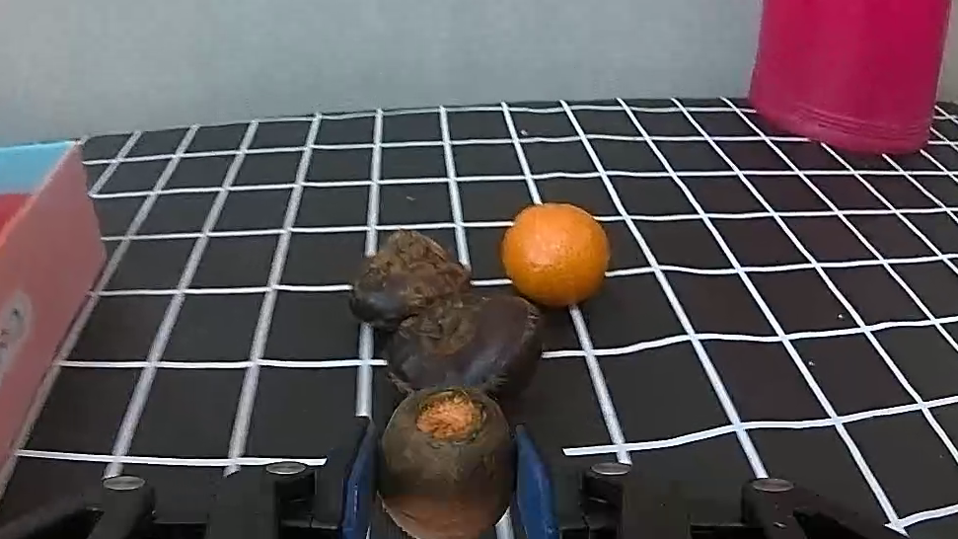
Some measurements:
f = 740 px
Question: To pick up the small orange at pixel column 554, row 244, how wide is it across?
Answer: I'd estimate 1.6 in.

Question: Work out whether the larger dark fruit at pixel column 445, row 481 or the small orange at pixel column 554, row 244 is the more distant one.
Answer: The small orange, it's more distant.

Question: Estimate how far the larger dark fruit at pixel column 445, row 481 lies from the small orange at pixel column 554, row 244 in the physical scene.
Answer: Close to 5.9 in.

